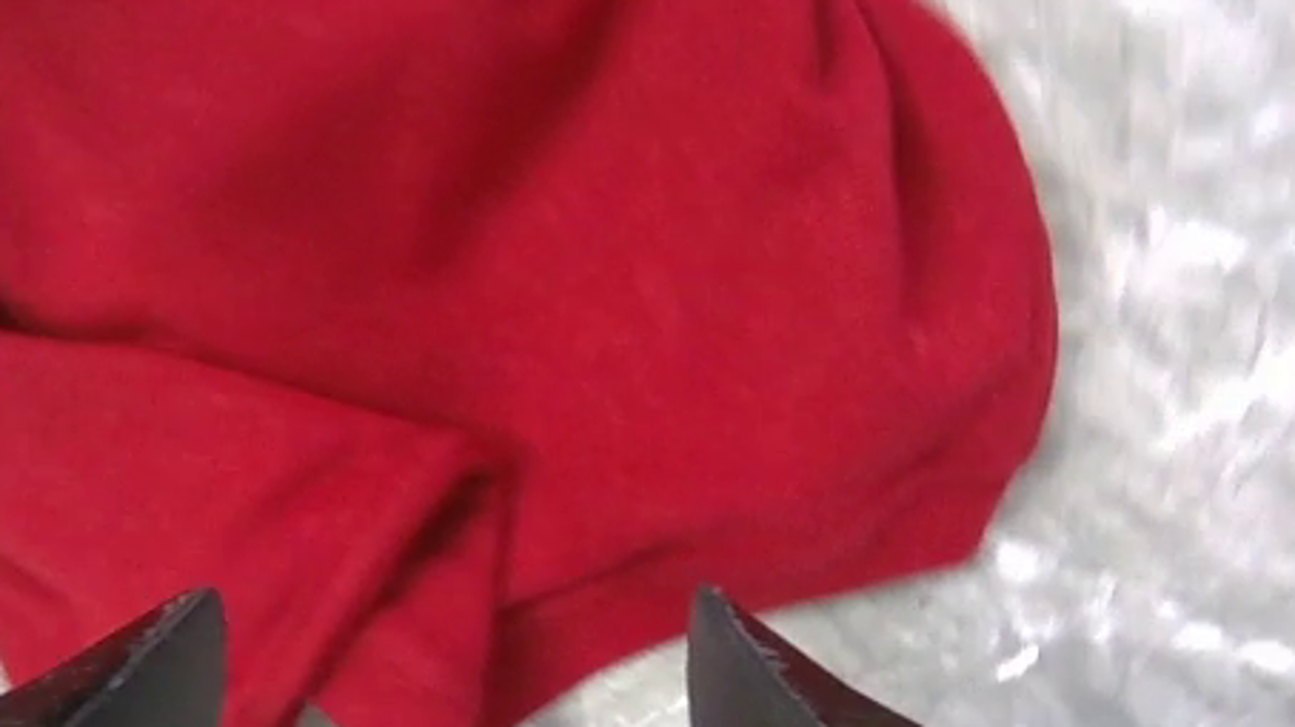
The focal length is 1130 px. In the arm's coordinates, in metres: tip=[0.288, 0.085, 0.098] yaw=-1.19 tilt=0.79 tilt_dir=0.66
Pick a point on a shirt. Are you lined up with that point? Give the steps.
Shirt: at (412, 714)
Going straight down, the gripper lands at: (570, 524)
Offset right in the image ~ -0.028 m
Offset up in the image ~ -0.037 m
Image right, in the arm's axes = (cos(yaw), sin(yaw)) = (cos(-1.19), sin(-1.19)) = (0.372, -0.928)
Image up, in the arm's axes = (-sin(yaw), cos(yaw)) = (0.928, 0.372)
Move = offset right * image right + offset up * image up = -0.028 * (0.372, -0.928) + (-0.037) * (0.928, 0.372) = (-0.045, 0.012) m
Target = tip + move = (0.288, 0.085) + (-0.045, 0.012) = (0.243, 0.097) m
Distance to move = sqrt((-0.045)**2 + 0.012**2) = 0.047 m
Lined up (within 0.02 m)? 0.047 >= 0.02, so no
